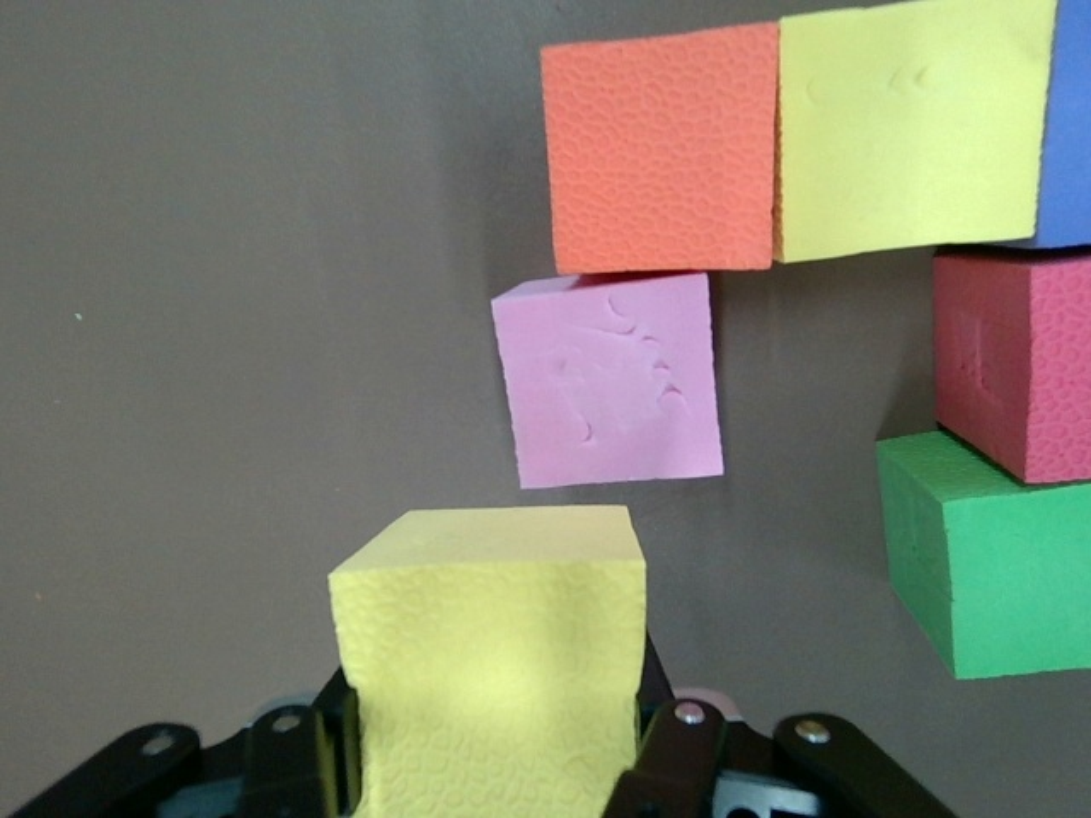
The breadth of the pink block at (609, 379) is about 6.1 centimetres.
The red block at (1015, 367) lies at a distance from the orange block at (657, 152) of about 11.6 centimetres.
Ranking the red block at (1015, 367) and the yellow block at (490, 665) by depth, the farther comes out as the red block.
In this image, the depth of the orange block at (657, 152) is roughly 17.5 centimetres.
